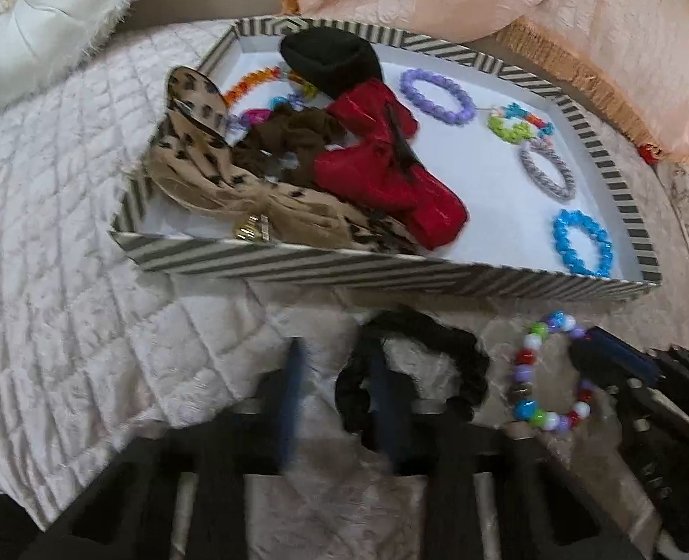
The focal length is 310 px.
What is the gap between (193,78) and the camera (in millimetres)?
101

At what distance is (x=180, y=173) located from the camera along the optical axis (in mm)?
120

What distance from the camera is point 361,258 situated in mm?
109

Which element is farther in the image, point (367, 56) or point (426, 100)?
point (426, 100)

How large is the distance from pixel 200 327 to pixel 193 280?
0.023m

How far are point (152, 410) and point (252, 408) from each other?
6.1cm

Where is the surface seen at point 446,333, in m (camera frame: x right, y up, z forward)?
(0.045, -0.024, 0.130)

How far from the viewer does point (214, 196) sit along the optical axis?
127 millimetres

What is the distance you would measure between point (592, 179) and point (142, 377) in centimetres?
35.3

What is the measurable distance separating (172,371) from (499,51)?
1.544 feet

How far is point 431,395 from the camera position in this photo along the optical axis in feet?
0.406

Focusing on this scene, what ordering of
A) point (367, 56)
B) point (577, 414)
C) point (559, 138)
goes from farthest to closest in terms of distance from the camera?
point (559, 138) > point (367, 56) > point (577, 414)

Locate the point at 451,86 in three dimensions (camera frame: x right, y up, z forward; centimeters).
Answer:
(9.5, 16.7, 22.0)

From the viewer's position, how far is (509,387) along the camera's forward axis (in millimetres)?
129

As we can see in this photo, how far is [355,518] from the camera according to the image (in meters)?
0.098

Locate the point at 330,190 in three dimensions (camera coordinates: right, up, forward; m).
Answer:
(-0.006, 0.039, 0.132)

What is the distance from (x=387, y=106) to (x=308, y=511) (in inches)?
7.82

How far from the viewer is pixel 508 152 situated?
0.661 feet

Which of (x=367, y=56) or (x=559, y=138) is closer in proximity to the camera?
(x=367, y=56)

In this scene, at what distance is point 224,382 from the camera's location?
115 millimetres

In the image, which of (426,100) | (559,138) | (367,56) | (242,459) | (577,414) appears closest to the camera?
(242,459)

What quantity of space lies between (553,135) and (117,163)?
0.373m

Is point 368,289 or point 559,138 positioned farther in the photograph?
point 559,138
